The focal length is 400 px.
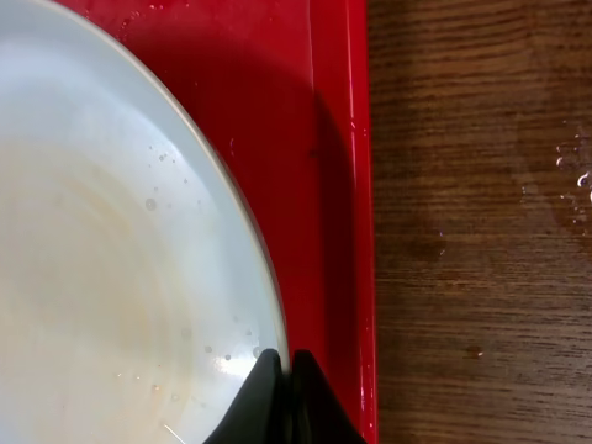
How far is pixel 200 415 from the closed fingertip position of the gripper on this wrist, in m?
0.04

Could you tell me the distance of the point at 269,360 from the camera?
3.30 inches

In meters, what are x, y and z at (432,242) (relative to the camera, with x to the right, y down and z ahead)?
(0.041, 0.006, 0.123)

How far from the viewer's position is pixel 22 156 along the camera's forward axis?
12.9cm

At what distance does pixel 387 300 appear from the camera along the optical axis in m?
0.13

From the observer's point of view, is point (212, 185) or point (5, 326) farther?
point (5, 326)

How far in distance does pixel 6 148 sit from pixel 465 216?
0.15m

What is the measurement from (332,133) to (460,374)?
0.09 meters

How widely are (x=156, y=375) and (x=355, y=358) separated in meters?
0.06

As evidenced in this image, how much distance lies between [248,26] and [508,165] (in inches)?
3.42

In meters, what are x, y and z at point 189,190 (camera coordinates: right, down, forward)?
(-0.030, -0.009, 0.113)

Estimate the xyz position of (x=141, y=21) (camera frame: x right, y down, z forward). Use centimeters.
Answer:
(-4.9, -6.4, 12.5)

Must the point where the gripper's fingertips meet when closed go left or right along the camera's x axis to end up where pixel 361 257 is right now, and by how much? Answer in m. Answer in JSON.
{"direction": "right", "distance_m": 0.023}

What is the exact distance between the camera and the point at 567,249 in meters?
0.12

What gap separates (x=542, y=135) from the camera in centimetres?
11.3

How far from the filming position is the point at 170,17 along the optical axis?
0.12 meters

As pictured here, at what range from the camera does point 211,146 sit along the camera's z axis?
0.12 meters

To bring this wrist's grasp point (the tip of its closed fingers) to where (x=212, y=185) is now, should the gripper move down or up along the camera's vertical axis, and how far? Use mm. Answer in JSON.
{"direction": "up", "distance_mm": 45}

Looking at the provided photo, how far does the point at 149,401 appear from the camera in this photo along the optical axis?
0.12 meters

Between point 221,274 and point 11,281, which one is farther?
point 11,281

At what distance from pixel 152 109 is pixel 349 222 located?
6.6 cm

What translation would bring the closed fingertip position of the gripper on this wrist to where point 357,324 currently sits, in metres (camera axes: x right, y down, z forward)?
(0.022, -0.002, 0.033)

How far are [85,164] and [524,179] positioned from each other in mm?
131

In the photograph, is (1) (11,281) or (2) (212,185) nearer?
(2) (212,185)

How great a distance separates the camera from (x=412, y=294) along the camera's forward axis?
4.96 inches
